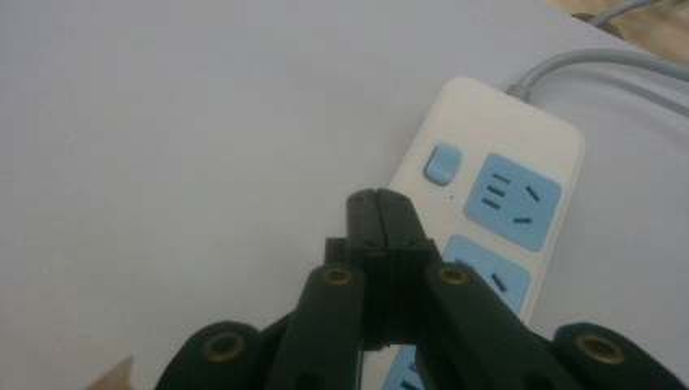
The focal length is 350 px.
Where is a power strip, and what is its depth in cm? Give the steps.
Pixel: (486, 174)
Edges: (405, 156), (558, 227)
Size in the image = sqrt((558 - 405)^2 + (227 - 156)^2) = 169 px
Real size: about 7.0 cm
Depth = focal length * real size / size in the image = 350 * 7.0 / 169 = 14.5 cm
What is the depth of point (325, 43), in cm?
21.1
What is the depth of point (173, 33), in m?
0.208
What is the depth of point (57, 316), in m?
0.153
